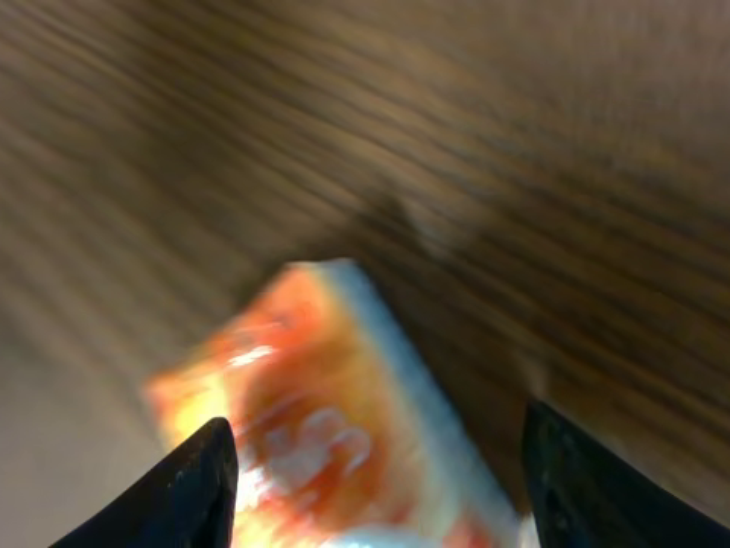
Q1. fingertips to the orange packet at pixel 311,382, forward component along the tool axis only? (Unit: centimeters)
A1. 0.6

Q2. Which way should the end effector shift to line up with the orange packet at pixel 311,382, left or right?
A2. left

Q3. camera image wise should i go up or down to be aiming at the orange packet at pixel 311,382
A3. up

